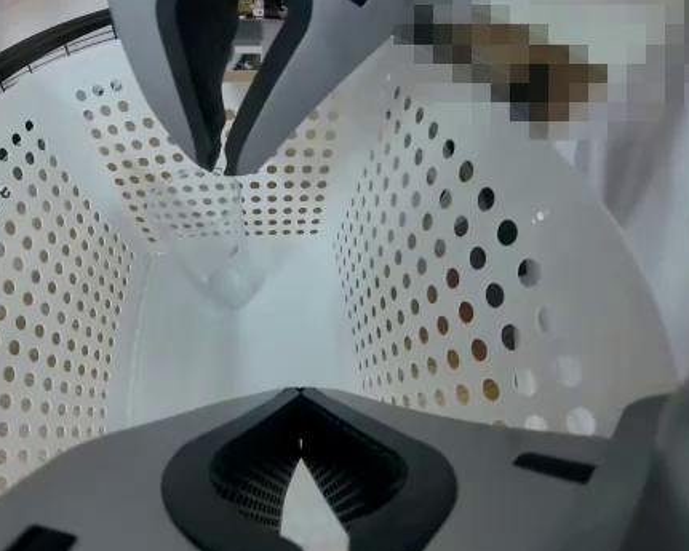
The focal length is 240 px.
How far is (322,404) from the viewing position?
0.087m

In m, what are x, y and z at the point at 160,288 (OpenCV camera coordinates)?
(-0.209, 0.016, 0.227)

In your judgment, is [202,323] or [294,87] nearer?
[294,87]

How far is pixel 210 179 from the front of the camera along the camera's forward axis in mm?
161

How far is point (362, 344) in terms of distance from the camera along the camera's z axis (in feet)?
0.750

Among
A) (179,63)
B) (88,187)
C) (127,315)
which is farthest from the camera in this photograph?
(127,315)

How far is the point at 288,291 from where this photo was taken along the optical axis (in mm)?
258

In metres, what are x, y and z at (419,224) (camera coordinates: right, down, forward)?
(0.047, -0.031, 0.149)

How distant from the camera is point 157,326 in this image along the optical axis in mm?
210

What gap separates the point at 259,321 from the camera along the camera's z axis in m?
0.239

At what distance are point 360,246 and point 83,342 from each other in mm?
268

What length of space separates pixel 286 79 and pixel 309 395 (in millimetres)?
120

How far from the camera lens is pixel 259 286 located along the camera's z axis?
254mm

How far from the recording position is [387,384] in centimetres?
18.6

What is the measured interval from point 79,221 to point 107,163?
2.30 inches

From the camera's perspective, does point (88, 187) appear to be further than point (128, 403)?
No

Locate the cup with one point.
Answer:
[218, 245]

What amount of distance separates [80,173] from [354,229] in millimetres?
256
